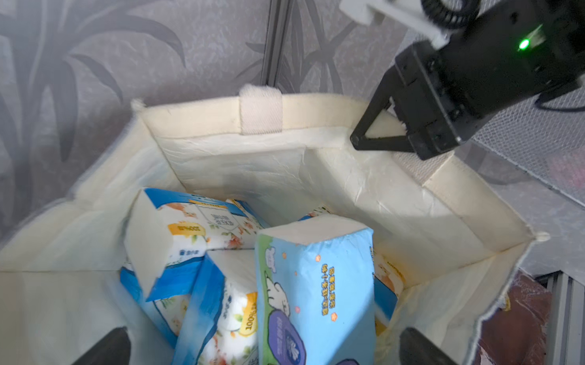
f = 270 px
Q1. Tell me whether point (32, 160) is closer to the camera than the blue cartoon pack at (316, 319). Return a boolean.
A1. false

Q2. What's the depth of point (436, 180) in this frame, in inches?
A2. approximately 8.9 in

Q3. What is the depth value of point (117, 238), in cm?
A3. approximately 26.2 cm

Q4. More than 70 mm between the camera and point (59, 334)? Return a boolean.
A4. true

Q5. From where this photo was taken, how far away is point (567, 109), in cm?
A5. approximately 37.7 cm

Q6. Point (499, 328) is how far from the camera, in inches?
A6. approximately 18.9 in

